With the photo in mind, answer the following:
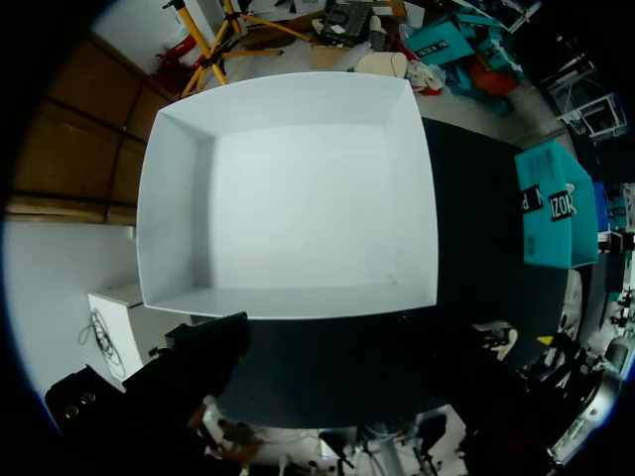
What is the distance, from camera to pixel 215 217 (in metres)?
0.34

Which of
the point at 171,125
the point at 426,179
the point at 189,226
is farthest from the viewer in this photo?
the point at 189,226

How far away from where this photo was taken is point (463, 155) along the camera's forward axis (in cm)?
34.7

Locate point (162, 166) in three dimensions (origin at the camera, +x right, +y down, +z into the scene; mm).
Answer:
(-250, -121, 238)

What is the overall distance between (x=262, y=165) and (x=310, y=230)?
0.470 ft

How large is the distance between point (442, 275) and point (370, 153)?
0.26 metres

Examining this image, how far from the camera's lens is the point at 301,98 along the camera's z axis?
0.26 metres

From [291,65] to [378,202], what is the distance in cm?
142.7

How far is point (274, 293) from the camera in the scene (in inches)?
12.27

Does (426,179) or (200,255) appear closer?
(426,179)

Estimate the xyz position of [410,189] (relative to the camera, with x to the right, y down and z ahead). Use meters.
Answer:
(0.119, -0.074, 0.264)

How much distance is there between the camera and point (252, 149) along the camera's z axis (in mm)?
337

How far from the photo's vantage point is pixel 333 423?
0.35m

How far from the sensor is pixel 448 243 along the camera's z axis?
0.35 meters

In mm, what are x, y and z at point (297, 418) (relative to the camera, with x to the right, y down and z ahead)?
(-59, 397, 349)

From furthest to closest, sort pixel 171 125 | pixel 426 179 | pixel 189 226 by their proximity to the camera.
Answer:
pixel 189 226 → pixel 171 125 → pixel 426 179

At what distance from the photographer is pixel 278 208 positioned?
0.34 meters

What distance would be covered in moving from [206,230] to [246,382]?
1.038ft

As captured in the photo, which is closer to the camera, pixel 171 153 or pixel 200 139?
pixel 171 153

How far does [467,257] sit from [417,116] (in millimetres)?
291

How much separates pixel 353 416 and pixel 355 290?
32.4 cm

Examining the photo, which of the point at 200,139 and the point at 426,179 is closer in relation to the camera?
the point at 426,179

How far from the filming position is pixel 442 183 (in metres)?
0.35
